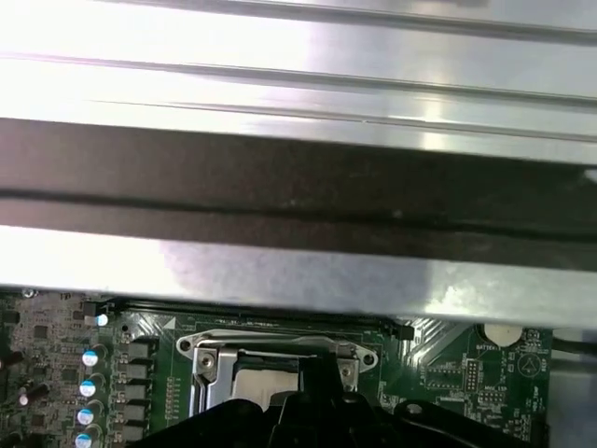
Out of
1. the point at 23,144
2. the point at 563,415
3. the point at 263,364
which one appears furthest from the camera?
the point at 563,415

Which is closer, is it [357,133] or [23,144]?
[23,144]

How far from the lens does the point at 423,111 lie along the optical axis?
0.220 meters

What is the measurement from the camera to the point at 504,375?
0.191 meters

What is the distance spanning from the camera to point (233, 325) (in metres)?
0.189

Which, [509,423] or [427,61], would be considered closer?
[509,423]

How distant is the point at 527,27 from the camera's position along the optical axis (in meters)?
0.218

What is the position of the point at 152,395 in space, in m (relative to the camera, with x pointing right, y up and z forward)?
(-0.074, -0.086, 0.188)

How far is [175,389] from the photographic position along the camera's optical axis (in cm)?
18.8

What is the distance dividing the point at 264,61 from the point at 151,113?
7.4 centimetres

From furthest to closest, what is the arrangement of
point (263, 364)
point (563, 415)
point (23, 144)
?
point (563, 415)
point (263, 364)
point (23, 144)

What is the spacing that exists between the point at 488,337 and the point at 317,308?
7.02 inches

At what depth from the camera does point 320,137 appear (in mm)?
221

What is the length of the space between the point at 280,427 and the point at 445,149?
18.5cm

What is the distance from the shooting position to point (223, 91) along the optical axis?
0.218m

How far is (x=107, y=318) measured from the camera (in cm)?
18.2

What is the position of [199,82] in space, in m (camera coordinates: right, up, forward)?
(-0.057, 0.086, 0.217)

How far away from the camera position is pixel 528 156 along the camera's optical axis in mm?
221

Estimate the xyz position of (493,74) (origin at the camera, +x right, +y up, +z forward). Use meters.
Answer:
(0.118, 0.092, 0.219)

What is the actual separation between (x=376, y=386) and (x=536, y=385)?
8.5 centimetres

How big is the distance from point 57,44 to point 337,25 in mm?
165

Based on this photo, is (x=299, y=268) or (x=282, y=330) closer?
(x=299, y=268)
